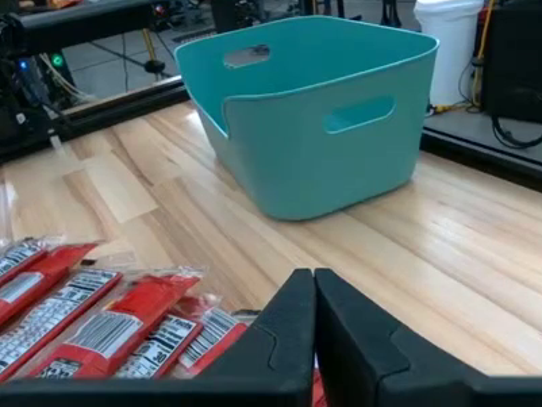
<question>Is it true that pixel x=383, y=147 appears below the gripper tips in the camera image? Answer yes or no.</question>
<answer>no</answer>
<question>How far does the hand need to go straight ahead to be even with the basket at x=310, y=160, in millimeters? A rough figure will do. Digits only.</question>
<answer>230</answer>
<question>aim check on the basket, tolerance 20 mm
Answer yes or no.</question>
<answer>no</answer>
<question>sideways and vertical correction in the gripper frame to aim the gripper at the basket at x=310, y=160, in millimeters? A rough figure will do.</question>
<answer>17 to the right, 27 down</answer>
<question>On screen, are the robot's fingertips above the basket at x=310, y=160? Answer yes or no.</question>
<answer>no</answer>
